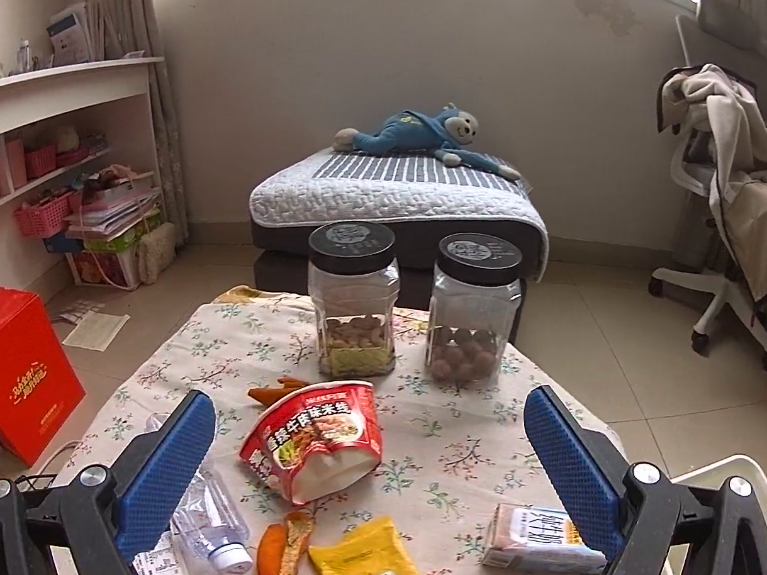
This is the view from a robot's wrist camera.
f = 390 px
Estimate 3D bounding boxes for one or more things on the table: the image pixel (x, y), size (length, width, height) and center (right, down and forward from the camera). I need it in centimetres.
red paper cup: [317, 440]; [13.4, 9.0, 6.4]; [-5.9, 14.3, 33.0] cm

